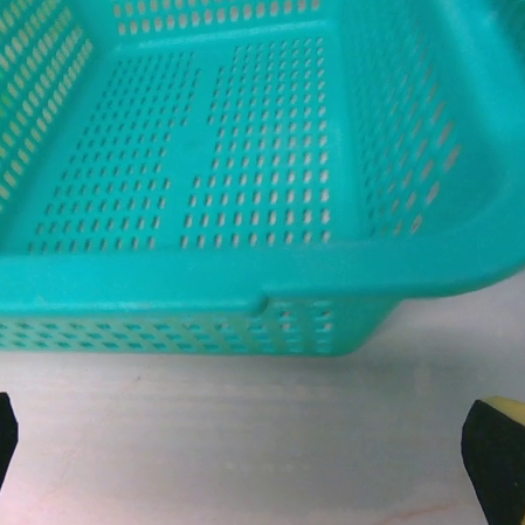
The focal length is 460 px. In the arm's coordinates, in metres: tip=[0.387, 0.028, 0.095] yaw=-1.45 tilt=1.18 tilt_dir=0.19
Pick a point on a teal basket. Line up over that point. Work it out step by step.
Teal basket: at (211, 266)
Spot straight below the gripper: (275, 507)
Offset right in the image ≈ -0.002 m
Offset up in the image ≈ 0.022 m
Image right, in the arm's axes = (cos(yaw), sin(yaw)) = (cos(-1.45), sin(-1.45)) = (0.121, -0.993)
Image up, in the arm's axes = (-sin(yaw), cos(yaw)) = (0.993, 0.121)
Move = offset right × image right + offset up × image up = -0.002 × (0.121, -0.993) + 0.022 × (0.993, 0.121) = (0.022, 0.005) m
New position = tip + move = (0.387, 0.028) + (0.022, 0.005) = (0.409, 0.033) m
Length of the move = √(0.022² + 0.005²) = 0.023 m
Lined up already (within 0.02 m)? 0.023 ≥ 0.02, so no
